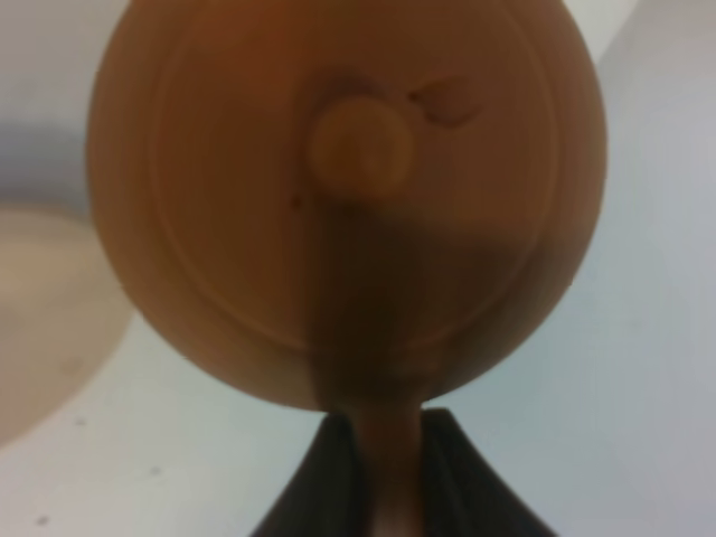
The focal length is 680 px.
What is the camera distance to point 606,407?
493 mm

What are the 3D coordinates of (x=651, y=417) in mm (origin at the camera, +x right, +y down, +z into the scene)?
(207, 105, 489)

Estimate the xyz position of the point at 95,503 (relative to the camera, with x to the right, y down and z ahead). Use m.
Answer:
(-0.131, 0.116, 0.340)

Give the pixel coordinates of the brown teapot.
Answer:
[347,201]

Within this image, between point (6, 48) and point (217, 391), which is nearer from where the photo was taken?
point (6, 48)

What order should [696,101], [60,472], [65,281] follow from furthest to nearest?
1. [696,101]
2. [60,472]
3. [65,281]

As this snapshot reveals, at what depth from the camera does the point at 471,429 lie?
20.74 inches

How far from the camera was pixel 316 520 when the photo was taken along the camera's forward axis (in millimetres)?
83

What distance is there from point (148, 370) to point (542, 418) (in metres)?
0.321

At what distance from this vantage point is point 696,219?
1.455ft

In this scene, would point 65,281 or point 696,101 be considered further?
point 696,101

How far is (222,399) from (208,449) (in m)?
0.049

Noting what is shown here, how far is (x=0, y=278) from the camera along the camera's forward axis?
200 mm

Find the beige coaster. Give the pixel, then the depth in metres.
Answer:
(45, 303), 0.218 metres

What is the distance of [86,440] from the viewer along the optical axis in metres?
0.293

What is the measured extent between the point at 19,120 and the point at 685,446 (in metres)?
0.477

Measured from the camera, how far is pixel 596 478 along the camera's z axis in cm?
51.0

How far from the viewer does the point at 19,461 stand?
0.270 meters
